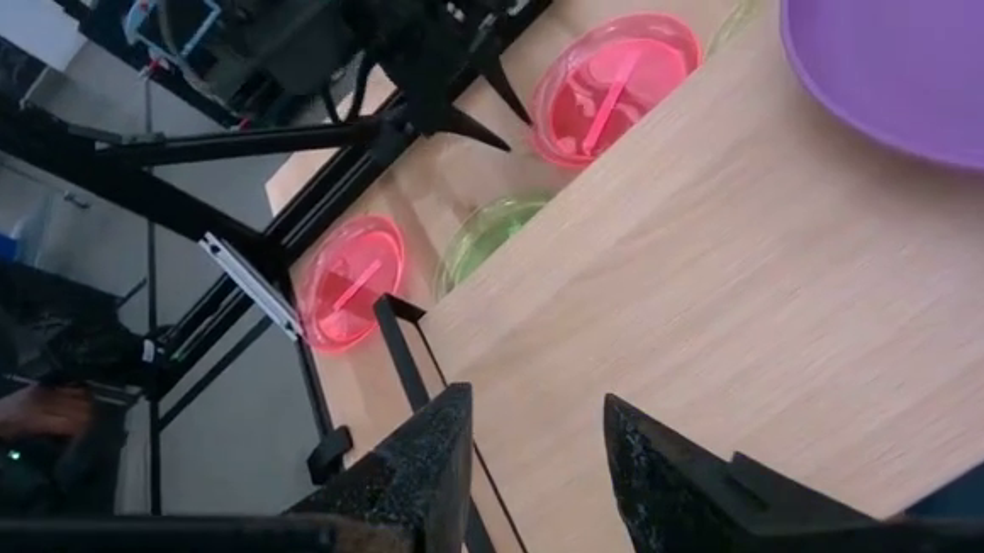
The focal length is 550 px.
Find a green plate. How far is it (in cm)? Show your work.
Pixel: (499, 219)
Edge pixels: (437, 274), (525, 196)
Apparent size = sqrt((525 - 437)^2 + (274 - 196)^2) = 118 px
Actual size ≈ 10.8 cm
Depth = focal length * actual size / apparent size = 550 * 10.8 / 118 = 50.3 cm
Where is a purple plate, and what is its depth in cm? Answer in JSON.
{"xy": [903, 61], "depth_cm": 20.6}
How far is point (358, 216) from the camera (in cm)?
62.5
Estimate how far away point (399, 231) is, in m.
0.576
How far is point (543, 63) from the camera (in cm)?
54.0
